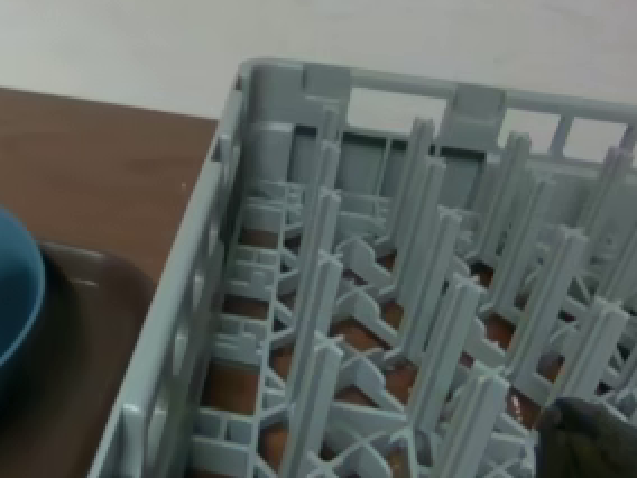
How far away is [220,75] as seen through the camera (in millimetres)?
586

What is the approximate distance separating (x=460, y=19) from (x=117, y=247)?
1.007 ft

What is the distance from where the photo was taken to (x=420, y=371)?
33.6 centimetres

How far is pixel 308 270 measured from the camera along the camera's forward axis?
392mm

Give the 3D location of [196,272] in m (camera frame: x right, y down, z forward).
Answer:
(-0.046, 0.013, 0.271)

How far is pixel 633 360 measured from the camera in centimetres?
38.5

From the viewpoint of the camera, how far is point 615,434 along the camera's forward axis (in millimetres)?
95

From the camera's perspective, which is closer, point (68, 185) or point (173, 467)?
point (173, 467)

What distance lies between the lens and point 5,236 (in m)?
0.336

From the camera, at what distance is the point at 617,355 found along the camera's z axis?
401mm

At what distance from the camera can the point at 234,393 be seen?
0.335 m

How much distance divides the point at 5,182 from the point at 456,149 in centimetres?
29.7

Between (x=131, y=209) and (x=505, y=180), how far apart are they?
0.231 m

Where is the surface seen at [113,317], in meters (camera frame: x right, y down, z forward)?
(-0.108, 0.042, 0.373)

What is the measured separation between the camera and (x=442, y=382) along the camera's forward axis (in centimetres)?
32.7

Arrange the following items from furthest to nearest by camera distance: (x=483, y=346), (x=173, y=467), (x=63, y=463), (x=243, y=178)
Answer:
(x=243, y=178) → (x=483, y=346) → (x=63, y=463) → (x=173, y=467)

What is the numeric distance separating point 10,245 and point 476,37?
38.2cm

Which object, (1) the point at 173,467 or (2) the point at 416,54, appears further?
(2) the point at 416,54

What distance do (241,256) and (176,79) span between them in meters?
0.238

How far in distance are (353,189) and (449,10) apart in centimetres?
16.6

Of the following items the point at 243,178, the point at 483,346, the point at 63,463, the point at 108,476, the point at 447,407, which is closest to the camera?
the point at 108,476

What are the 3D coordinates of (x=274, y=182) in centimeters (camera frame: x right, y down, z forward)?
(-3.0, -3.7, 48.3)

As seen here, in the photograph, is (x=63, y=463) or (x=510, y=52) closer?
(x=63, y=463)
